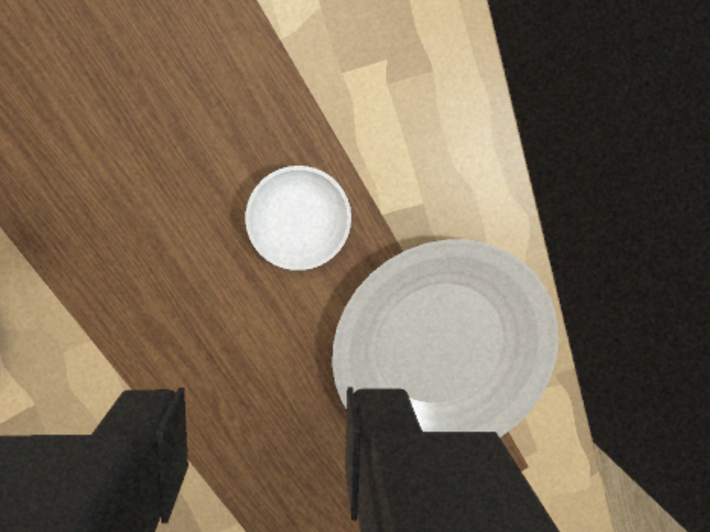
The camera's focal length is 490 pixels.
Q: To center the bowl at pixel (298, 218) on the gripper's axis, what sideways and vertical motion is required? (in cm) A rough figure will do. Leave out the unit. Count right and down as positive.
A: (0, -1)
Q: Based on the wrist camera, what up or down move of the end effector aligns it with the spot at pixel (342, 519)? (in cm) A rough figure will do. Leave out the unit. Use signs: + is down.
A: 27
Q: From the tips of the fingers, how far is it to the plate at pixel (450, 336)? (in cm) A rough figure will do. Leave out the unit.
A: 32
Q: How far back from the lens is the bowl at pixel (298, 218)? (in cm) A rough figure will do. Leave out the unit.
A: 38
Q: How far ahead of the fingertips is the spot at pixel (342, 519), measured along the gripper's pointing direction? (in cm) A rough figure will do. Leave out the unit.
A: 27
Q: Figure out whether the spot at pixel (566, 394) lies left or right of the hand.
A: right
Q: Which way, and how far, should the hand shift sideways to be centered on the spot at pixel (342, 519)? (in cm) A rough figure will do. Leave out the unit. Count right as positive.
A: 4
